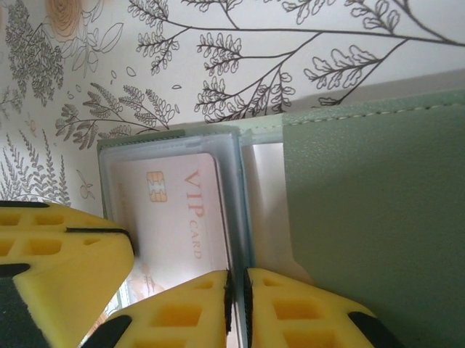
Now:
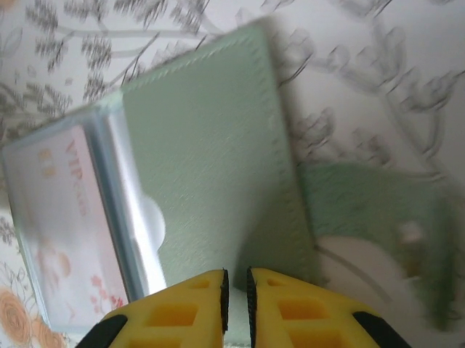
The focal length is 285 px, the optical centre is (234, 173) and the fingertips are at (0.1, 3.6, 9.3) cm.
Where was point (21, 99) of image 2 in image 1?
[116, 102]
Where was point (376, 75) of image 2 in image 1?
out of view
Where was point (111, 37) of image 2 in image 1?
[242, 36]
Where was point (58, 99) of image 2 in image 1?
[161, 107]
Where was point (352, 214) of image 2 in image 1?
out of view
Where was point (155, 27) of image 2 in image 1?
[317, 20]
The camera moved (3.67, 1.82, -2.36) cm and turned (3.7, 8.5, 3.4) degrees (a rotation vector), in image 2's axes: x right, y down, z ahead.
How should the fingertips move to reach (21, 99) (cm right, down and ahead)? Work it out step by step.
In image 1: (116, 102)
Lens distortion: too large to triangulate
Estimated depth: about 14.8 cm
Right of the camera: about -11.3 cm
Down from the camera: about -3.9 cm
Offset = (right, down, depth) - fingertips = (-11.3, -3.9, 14.8) - (0.1, 3.6, 9.3) = (-11.4, -7.5, 5.5) cm
Between the fingers? no
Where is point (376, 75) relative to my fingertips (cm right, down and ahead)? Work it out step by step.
In image 1: out of view, so can't triangulate
Estimated depth: about 7.4 cm
Right of the camera = (x - centre x) * depth / focal length = (376 - 234) * 7.4 / 285 = 3.7 cm
Down from the camera = (y - centre y) * depth / focal length = (75 - 173) * 7.4 / 285 = -2.5 cm
Offset = (right, down, depth) - fingertips = (3.7, -2.5, 7.4) - (0.1, 3.6, 9.3) = (3.6, -6.1, -1.9) cm
Between the fingers? no
